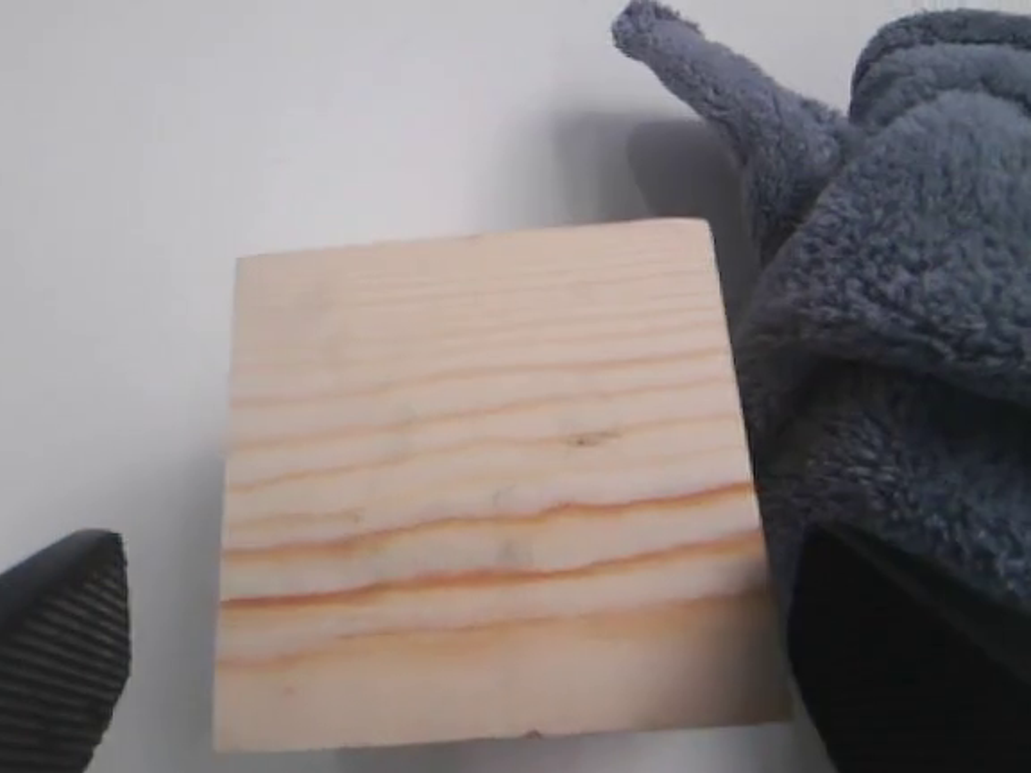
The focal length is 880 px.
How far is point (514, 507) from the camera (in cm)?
13.2
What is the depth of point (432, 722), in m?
0.122
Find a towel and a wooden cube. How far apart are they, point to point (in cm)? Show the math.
Towel: pixel (904, 342), depth ≈ 14.6 cm
Wooden cube: pixel (485, 510), depth ≈ 13.2 cm
Difference across the image ≈ 7.4 cm
Depth difference = 14.6 - 13.2 = 1.4 cm
Straight-line distance = sqrt(difference across the image^2 + depth difference^2) = sqrt(7.4^2 + 1.4^2) = 7.5 cm
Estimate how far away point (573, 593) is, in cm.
12.7
